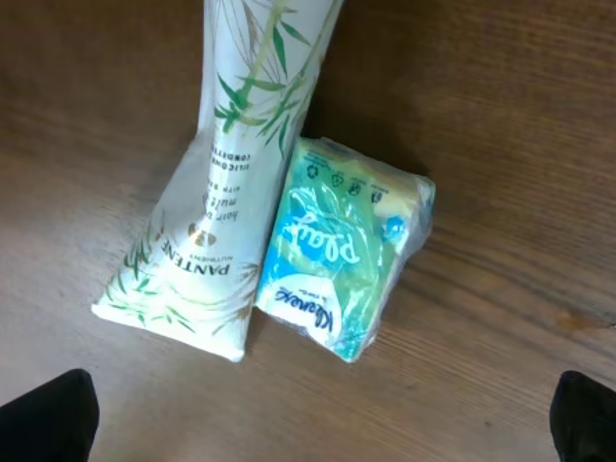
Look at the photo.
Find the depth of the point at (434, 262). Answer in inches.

7.1 in

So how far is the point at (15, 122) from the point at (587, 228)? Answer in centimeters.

29.1 cm

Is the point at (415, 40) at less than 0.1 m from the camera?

no

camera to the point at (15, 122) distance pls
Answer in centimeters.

25.9 cm

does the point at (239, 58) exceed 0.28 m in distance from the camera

no

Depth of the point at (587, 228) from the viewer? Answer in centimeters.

15.3 cm

